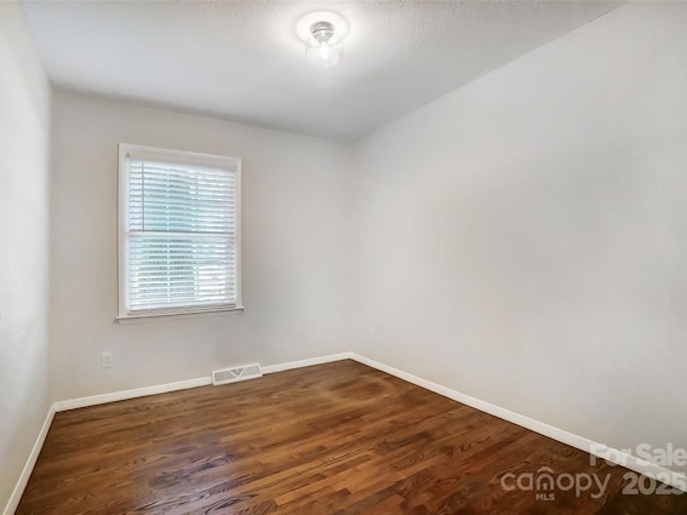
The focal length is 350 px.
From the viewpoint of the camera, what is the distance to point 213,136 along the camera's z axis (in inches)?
134

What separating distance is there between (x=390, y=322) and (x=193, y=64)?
2889 millimetres

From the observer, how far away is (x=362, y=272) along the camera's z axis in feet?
13.4

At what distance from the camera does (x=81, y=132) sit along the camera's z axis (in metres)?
2.81

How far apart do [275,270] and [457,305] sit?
187 cm

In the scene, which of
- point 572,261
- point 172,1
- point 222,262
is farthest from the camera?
point 222,262

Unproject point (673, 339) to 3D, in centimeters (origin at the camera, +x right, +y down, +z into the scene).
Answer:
(172, 43, 192)

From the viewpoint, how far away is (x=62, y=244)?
274cm

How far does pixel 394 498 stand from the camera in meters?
1.76

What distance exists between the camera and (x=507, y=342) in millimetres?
2660

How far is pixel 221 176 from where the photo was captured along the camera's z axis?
11.2 feet

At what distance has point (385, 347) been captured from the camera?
3.78 metres

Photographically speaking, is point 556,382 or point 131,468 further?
point 556,382

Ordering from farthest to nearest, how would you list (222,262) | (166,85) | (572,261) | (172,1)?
(222,262), (166,85), (572,261), (172,1)

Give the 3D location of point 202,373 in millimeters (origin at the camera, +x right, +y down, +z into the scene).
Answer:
(-1359, 1122, 3303)

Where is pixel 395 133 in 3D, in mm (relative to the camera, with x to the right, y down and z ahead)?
(533, -1281, 3652)

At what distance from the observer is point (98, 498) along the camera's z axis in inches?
66.9

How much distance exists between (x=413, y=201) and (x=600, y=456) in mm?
2316

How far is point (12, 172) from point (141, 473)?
1731mm

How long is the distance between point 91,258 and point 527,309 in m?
3.46

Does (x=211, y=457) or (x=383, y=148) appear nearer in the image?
(x=211, y=457)

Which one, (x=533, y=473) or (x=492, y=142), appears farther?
(x=492, y=142)

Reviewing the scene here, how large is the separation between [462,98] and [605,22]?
1000mm
